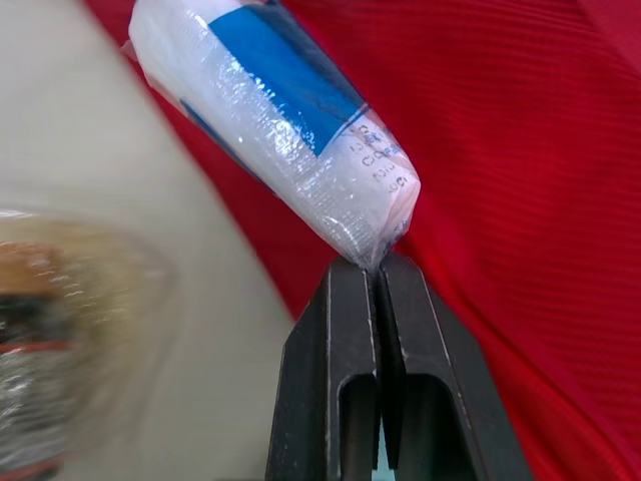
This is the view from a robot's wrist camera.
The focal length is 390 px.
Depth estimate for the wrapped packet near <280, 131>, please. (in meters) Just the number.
0.08

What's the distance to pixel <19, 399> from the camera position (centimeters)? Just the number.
10

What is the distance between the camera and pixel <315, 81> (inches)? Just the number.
3

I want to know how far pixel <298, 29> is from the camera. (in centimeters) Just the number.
9

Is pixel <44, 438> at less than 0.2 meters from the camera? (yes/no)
Yes

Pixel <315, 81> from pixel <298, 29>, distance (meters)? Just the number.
0.02

